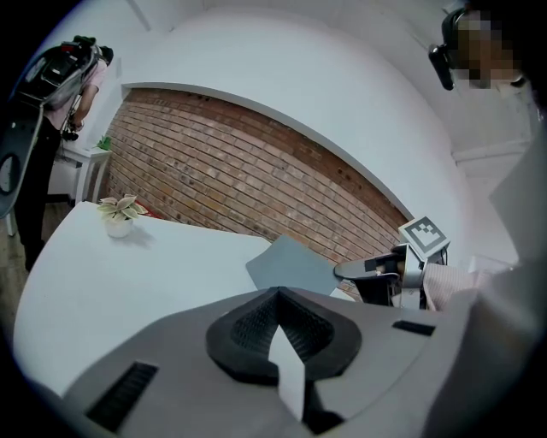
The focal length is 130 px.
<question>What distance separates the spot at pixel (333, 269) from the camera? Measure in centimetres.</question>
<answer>22.0</answer>
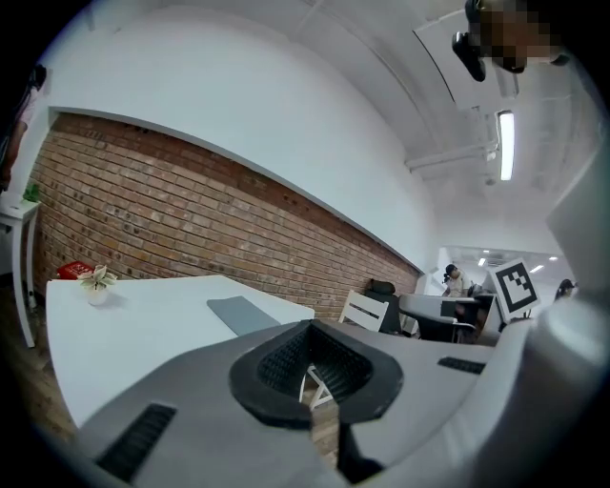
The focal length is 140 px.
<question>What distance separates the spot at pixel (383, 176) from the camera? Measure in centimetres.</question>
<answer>141.9</answer>
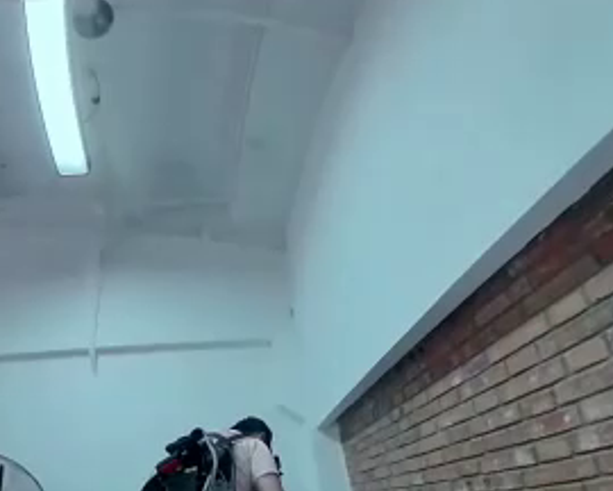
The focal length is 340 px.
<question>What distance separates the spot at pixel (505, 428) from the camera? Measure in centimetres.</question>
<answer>70.7</answer>
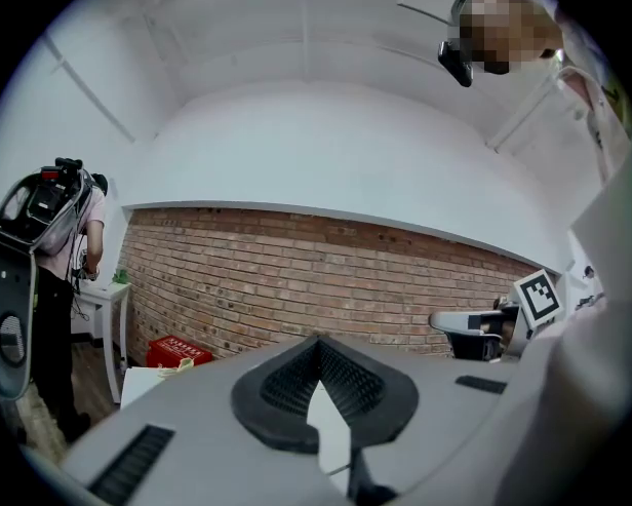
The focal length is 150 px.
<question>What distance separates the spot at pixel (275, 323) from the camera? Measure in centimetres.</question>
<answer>78.4</answer>
